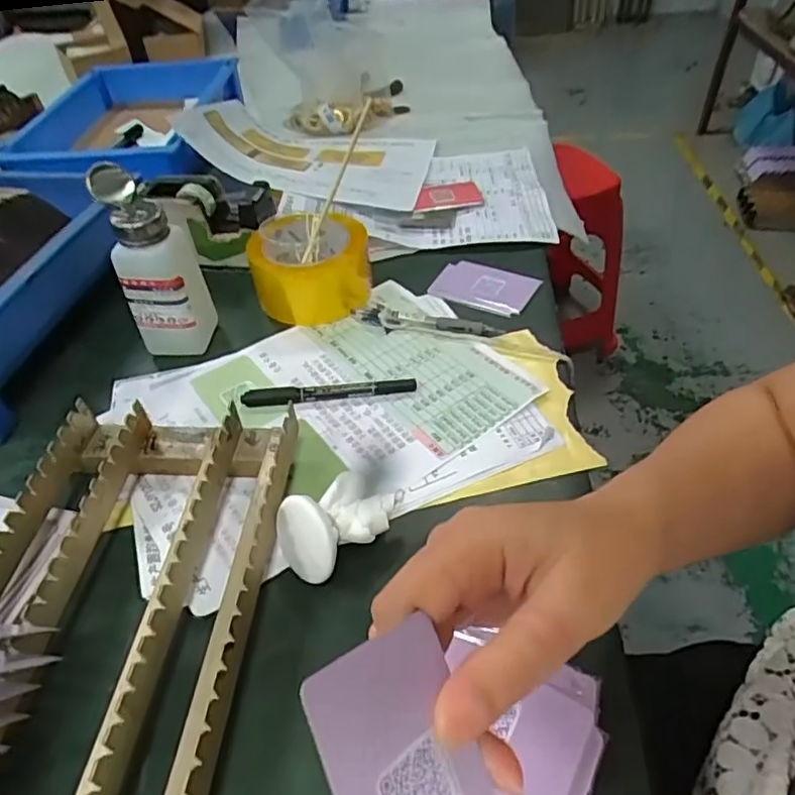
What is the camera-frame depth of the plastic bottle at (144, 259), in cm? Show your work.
Opposite edges: (113, 163), (184, 357)
Physical size across the view ≈ 17.0 cm
Size in the image = sqrt((184 - 113)^2 + (357 - 163)^2) = 207 px
Focal length ≈ 600 px
Distance from the camera = focal length * physical size / size in the image = 600 * 17.0 / 207 = 49.3 cm
